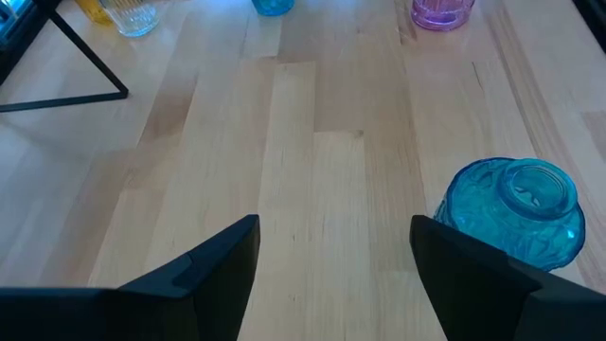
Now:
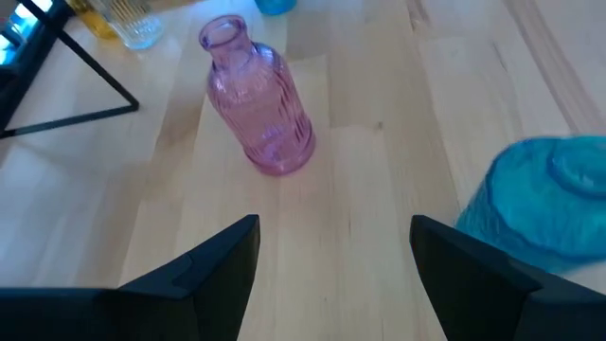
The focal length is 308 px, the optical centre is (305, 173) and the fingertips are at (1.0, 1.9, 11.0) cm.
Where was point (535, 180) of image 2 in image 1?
[488, 197]
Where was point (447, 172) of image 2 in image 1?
[419, 183]
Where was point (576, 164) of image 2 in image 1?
[522, 185]
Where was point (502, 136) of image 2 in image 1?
[473, 152]
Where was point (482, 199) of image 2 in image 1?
[443, 210]
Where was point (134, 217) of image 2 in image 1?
[114, 205]
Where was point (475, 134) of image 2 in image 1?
[449, 148]
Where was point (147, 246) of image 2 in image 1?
[125, 237]
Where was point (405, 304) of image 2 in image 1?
[368, 305]
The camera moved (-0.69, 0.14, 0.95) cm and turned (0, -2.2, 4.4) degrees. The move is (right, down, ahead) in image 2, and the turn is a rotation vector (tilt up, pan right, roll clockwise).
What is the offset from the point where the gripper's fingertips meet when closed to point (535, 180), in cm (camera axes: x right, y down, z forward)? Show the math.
In image 1: (488, 197)
Lens distortion: small
With the camera's turn undone = (488, 197) rotated by (0, 2.2, -4.4) degrees = (506, 183)
Disparity in x = 506 − 535 = -29 px
Pixels from centre = 506 − 305 = 201 px
Depth = (focal length × move right − pixels from centre × move ahead) / disparity = (308 × (-0.69) − 201 × 0.95) / (-29) = (-212.52 − 190.95) / (-29) = -403.47 / (-29) = 13.9 cm
Right of the camera = (x − centre x) × depth / focal length = (535 − 305) × 13.9 / 308 = 10.4 cm
Down from the camera = (y − centre y) × depth / focal length = (180 − 173) × 13.9 / 308 = 0.3 cm
From the fingertips = (right, down, depth) − fingertips = (10.4, 0.3, 13.9) − (1.0, 1.9, 11.0) = (9.4, -1.6, 2.9) cm
Between the fingers? no
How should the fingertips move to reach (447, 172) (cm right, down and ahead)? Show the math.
In image 1: (419, 183)
Lens distortion: small
With the camera's turn undone = (419, 183) rotated by (0, 2.2, -4.4) degrees = (433, 174)
Disparity in x = 433 − 447 = -14 px
Pixels from centre = 433 − 305 = 128 px
Depth = (focal length × move right − pixels from centre × move ahead) / disparity = (308 × (-0.69) − 128 × 0.95) / (-14) = (-212.52 − 121.6) / (-14) = -334.12 / (-14) = 23.9 cm
Right of the camera = (x − centre x) × depth / focal length = (447 − 305) × 23.9 / 308 = 11.0 cm
Down from the camera = (y − centre y) × depth / focal length = (172 − 173) × 23.9 / 308 = -0.1 cm
From the fingertips = (right, down, depth) − fingertips = (11.0, -0.1, 23.9) − (1.0, 1.9, 11.0) = (10.0, -2.0, 12.9) cm
Between the fingers? no
